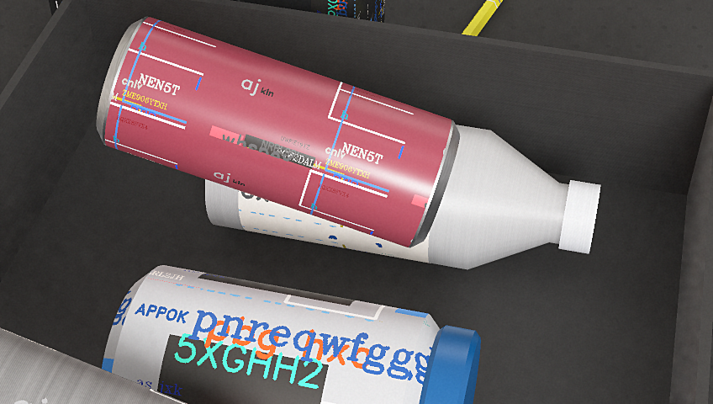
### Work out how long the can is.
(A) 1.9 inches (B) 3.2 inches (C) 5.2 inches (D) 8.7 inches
(C)

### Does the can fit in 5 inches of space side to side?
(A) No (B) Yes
(B)

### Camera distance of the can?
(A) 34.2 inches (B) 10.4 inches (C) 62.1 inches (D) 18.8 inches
(D)

